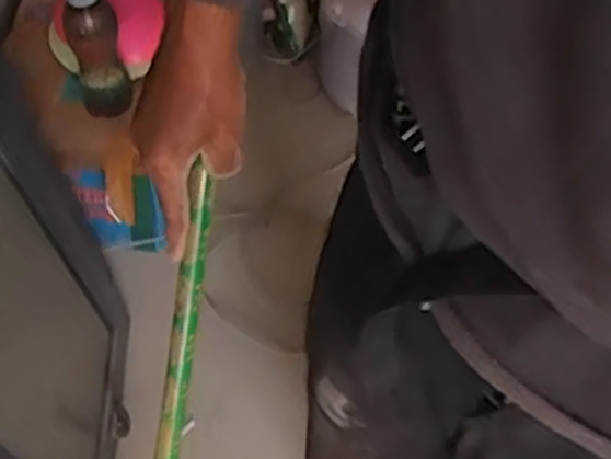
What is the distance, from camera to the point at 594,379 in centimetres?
39.6

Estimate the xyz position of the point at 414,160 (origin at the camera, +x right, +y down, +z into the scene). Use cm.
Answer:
(5.2, -3.2, 42.9)

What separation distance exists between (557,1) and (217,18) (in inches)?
11.98

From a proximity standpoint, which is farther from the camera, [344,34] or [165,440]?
[344,34]

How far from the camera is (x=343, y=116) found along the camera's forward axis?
1.58m

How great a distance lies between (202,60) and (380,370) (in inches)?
8.36

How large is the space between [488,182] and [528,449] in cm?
20.0

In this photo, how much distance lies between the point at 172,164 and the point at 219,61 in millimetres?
73

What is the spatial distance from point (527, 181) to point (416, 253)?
0.441 feet

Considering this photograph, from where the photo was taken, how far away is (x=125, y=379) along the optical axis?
4.031 feet

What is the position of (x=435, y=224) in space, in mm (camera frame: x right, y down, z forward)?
(61, -2, 422)

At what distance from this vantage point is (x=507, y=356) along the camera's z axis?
407mm

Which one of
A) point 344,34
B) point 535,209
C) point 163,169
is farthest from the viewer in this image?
point 344,34

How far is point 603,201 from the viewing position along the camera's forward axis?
27.4 cm

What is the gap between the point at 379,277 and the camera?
0.46 meters

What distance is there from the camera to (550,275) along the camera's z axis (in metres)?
0.34

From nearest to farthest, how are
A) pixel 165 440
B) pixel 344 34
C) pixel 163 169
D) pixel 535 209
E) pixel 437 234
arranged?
pixel 535 209
pixel 437 234
pixel 163 169
pixel 165 440
pixel 344 34

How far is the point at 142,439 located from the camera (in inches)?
46.81

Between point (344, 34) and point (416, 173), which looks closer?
point (416, 173)

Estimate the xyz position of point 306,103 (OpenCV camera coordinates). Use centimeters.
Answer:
(-0.3, -22.2, 157.8)

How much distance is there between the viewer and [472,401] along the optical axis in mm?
479

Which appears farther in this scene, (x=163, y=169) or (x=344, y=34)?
(x=344, y=34)

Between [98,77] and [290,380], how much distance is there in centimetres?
52.8
